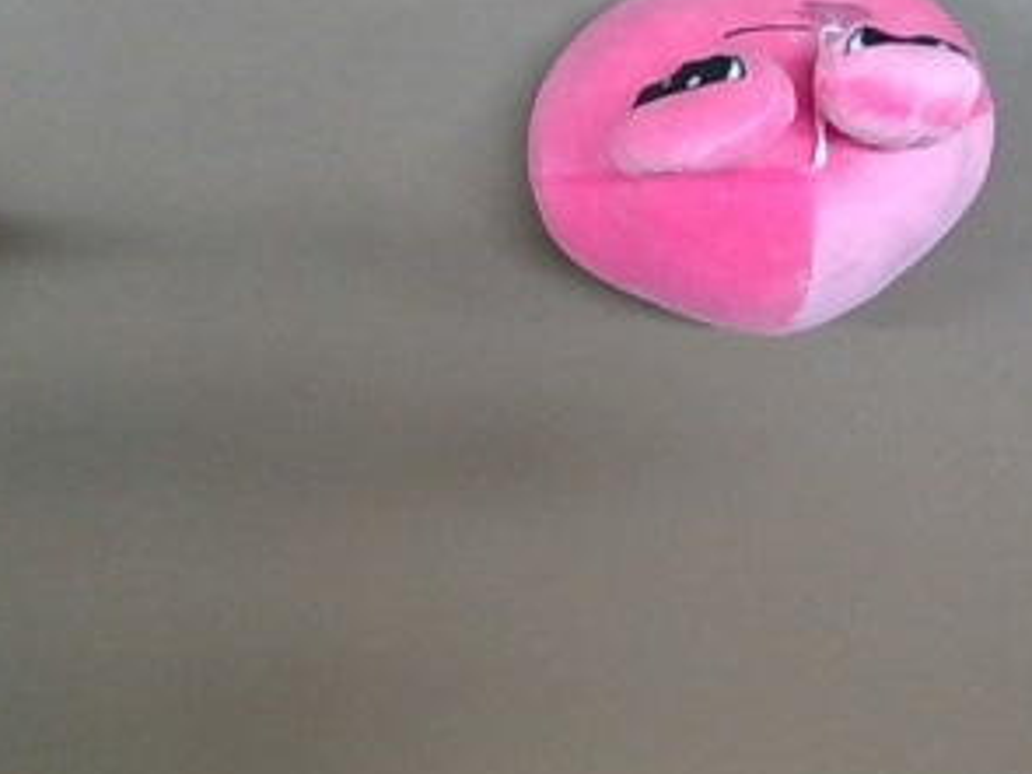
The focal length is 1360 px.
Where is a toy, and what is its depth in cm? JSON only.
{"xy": [764, 131], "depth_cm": 44.7}
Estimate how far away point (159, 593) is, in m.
0.683
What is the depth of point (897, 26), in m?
0.488
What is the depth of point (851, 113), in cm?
45.0
